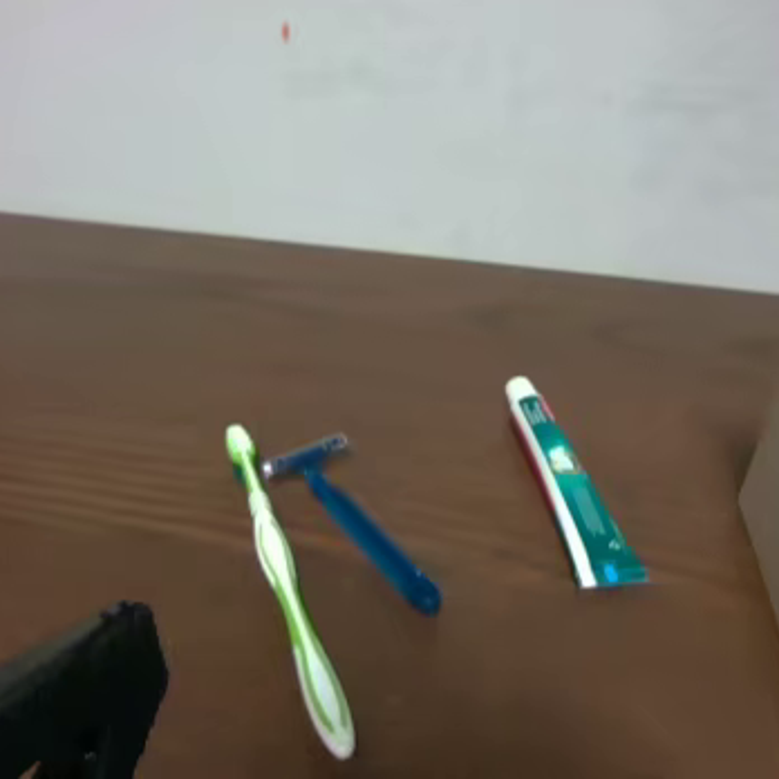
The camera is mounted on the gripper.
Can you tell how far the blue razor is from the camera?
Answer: ~0.370 m
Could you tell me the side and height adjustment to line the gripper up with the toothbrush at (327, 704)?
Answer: left: 0.055 m, down: 0.140 m
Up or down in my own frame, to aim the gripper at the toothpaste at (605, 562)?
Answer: down
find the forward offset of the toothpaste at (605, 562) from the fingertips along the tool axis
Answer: ~0.182 m
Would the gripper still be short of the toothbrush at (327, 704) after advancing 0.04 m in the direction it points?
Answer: yes
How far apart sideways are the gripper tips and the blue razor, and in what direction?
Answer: left: 0.096 m
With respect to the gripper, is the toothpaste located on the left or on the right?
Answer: right
